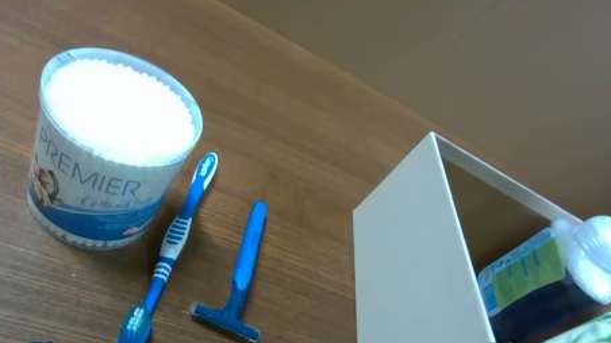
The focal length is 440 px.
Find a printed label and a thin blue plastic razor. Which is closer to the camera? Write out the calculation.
Printed label: at (93, 182), depth ≈ 21.0 cm
Thin blue plastic razor: at (239, 270), depth ≈ 28.7 cm
Compare the depths: 21.0 < 28.7
Answer: printed label
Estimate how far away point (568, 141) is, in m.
0.67
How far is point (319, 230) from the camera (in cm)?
36.2
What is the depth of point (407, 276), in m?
0.28
